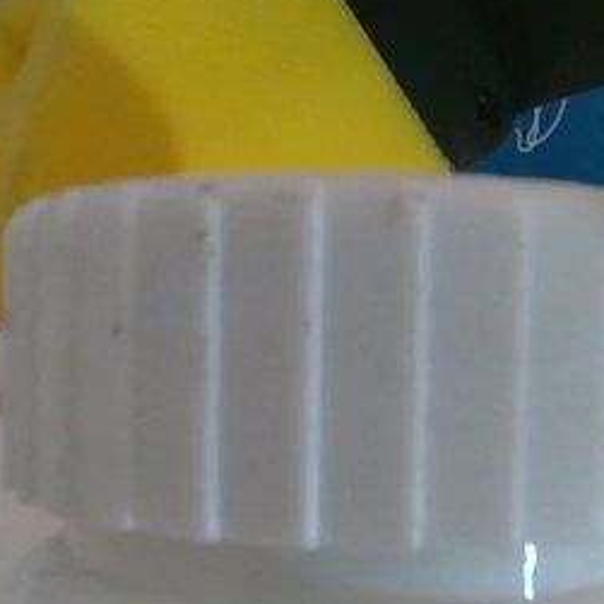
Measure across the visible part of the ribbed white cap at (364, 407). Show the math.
Real size: about 2.0 cm
Edges: (364, 176), (364, 549)
Size in pixels = 549 - 176 = 373 px
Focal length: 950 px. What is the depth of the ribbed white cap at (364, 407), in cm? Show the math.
Depth = focal length * real size / size in pixels = 950 * 2.0 / 373 = 5.1 cm
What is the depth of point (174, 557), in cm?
5.5
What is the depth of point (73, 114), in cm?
8.1
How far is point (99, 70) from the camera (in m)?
0.084
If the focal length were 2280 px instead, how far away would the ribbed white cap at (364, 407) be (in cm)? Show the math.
Depth = focal length * real size / size in pixels = 2280 * 2.0 / 373 = 12.2 cm
